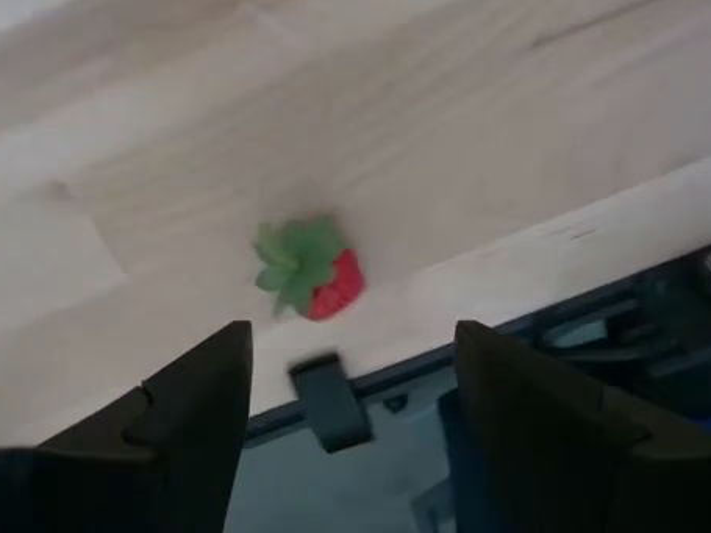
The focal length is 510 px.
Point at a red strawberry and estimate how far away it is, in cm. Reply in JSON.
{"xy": [333, 294], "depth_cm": 17.8}
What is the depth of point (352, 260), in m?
0.185
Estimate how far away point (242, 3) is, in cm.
15.9
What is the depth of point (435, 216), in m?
0.201
